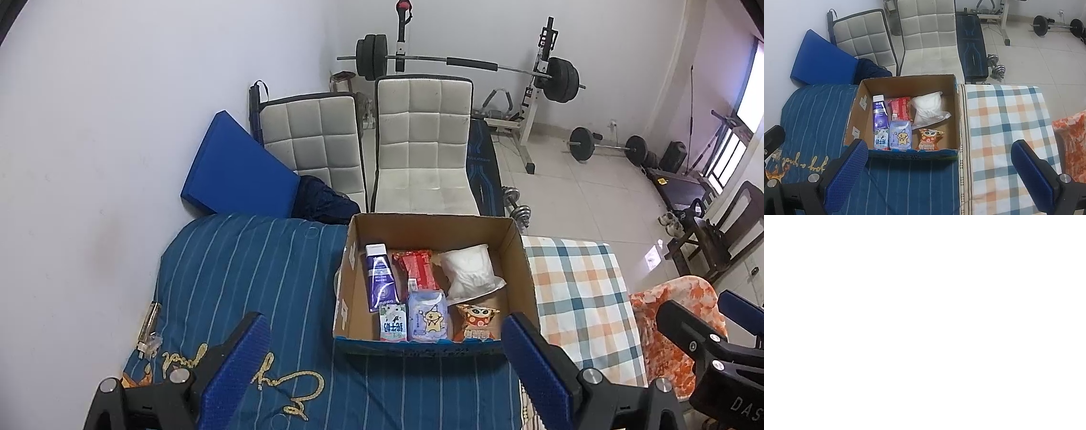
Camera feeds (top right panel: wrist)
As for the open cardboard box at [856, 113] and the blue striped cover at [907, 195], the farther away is the open cardboard box.
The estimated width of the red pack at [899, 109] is 7.4 cm.
